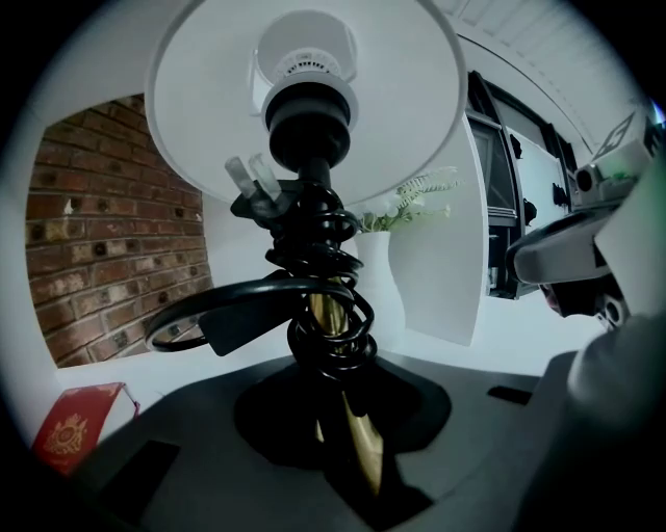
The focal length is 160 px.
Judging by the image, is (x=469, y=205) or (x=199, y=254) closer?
(x=469, y=205)

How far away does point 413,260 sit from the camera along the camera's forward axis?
27.3cm

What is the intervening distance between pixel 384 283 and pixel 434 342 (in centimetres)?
15.7

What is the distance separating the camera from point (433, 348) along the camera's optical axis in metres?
0.226

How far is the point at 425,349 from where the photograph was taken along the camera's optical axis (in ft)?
0.750

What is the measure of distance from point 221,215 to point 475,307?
83.4 cm

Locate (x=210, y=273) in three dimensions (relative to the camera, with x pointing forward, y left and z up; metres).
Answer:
(0.589, 0.548, -0.028)

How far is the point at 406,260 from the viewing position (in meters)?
0.286

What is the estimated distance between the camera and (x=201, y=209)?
538mm

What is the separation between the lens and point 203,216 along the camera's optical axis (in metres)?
0.549

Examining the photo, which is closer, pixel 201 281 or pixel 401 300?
pixel 401 300

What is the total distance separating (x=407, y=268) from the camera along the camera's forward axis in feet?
0.941

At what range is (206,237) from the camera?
563 mm

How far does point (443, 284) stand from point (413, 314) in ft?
0.293

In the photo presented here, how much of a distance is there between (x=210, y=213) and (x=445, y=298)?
0.837 metres

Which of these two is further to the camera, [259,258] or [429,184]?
[259,258]

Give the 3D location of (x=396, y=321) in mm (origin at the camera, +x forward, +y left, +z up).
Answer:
(227, -96, -84)

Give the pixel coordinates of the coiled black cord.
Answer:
(322, 286)
